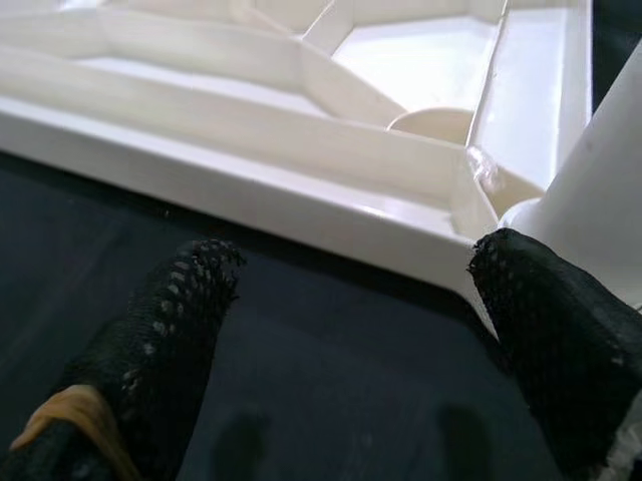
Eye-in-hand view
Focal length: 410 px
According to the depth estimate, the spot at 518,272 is 8 centimetres from the camera.
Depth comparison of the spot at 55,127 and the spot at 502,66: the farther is the spot at 502,66.
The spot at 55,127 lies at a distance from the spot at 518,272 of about 21 centimetres.
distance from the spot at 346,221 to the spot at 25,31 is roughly 27 centimetres
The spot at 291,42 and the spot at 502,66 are 12 centimetres apart.
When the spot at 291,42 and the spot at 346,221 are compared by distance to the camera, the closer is the spot at 346,221.
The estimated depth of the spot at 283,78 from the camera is 24 centimetres.
